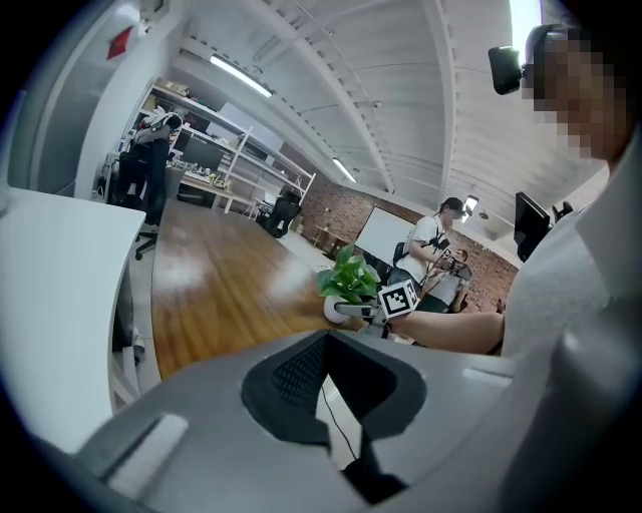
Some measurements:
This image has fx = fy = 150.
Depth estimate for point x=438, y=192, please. 2.92m.
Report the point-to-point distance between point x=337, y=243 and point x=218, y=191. 3.73m.
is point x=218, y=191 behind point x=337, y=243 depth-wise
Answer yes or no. No.
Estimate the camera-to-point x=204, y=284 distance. 0.28m.
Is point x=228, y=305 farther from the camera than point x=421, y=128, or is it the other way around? Point x=421, y=128.
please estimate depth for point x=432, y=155 2.03m.
